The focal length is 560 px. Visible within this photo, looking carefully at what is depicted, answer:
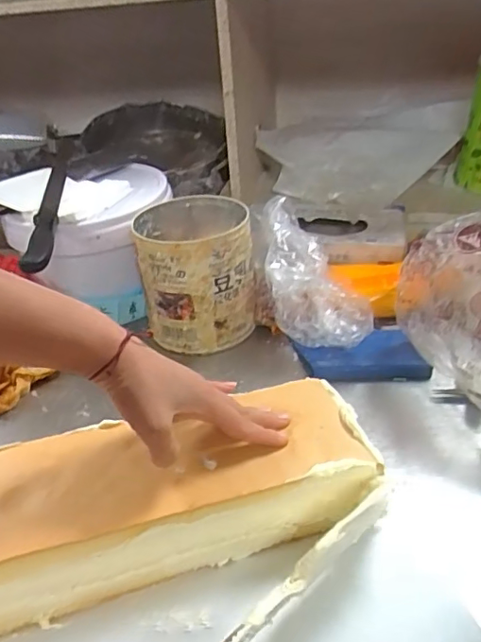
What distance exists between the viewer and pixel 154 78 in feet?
3.790

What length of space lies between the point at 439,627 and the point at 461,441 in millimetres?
210

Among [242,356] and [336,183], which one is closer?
[242,356]

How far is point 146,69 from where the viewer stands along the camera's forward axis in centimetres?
114.6

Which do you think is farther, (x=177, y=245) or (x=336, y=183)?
(x=336, y=183)

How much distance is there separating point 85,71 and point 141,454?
101.8 centimetres

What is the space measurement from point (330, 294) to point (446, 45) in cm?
54.3

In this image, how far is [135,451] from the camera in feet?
1.391

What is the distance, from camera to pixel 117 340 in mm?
364

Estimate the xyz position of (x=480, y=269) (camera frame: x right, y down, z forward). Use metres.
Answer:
(0.210, -0.043, 0.495)

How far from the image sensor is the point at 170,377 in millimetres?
378

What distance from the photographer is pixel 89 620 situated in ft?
1.242

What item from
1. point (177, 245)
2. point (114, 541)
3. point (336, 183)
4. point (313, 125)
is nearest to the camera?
point (114, 541)

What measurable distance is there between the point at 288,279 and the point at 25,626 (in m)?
0.386

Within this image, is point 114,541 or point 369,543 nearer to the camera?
point 114,541

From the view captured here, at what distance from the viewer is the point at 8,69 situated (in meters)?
1.230

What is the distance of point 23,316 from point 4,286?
0.020 m

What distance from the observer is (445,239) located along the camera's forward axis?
54.2cm

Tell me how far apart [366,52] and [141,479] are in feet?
2.681

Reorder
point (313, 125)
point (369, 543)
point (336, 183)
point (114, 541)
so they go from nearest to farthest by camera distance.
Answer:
point (114, 541) → point (369, 543) → point (336, 183) → point (313, 125)

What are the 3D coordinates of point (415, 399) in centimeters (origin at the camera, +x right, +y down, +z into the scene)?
(18.5, 8.5, 58.5)

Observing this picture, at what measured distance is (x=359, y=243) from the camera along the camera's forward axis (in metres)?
0.751

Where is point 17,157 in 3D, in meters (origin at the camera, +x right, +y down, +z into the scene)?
(-0.378, -0.272, 0.968)
